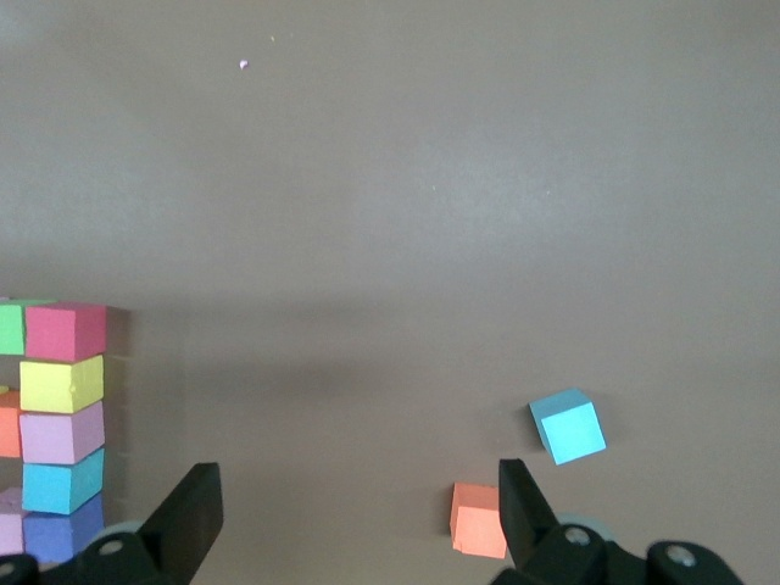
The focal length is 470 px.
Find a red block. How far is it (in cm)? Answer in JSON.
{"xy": [66, 332], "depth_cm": 54.3}
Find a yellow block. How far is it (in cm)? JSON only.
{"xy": [63, 389], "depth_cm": 55.0}
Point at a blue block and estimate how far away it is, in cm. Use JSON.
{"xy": [564, 414], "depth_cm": 54.2}
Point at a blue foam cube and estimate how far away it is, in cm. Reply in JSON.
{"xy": [55, 536], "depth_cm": 56.8}
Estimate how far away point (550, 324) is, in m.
0.582
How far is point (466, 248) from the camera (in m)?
0.575
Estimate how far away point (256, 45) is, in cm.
55.6
